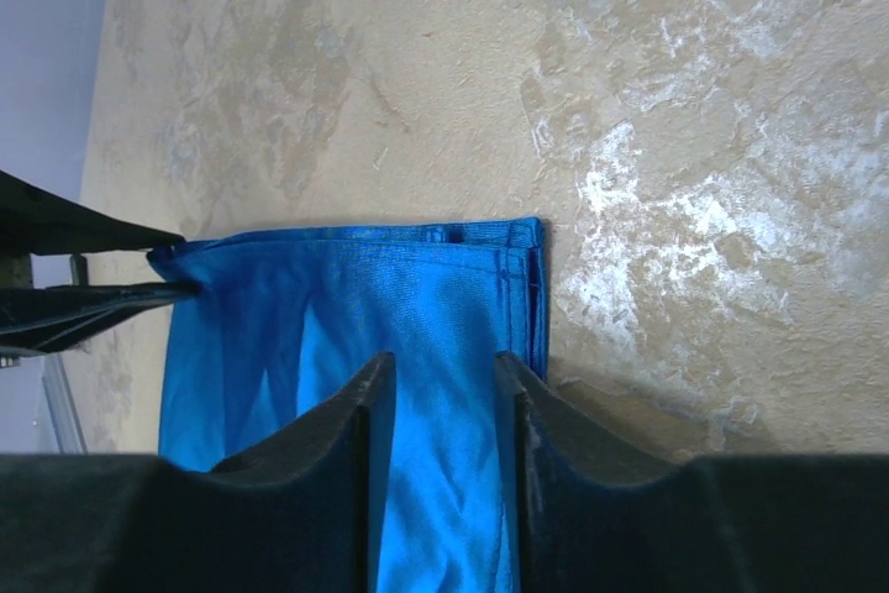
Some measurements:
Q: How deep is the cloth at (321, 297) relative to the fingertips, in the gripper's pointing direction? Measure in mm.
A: The cloth at (321, 297) is 59 mm ahead.
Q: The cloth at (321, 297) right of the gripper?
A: no
